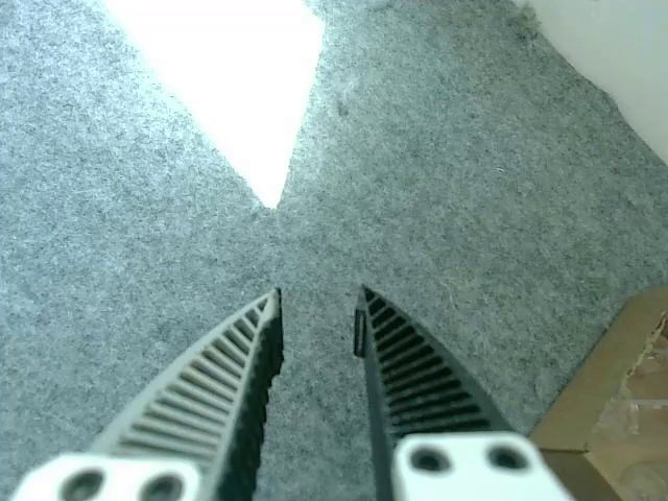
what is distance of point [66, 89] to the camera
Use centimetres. 27.4 centimetres
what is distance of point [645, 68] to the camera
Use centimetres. 39.0 centimetres
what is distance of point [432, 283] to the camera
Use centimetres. 29.2 centimetres
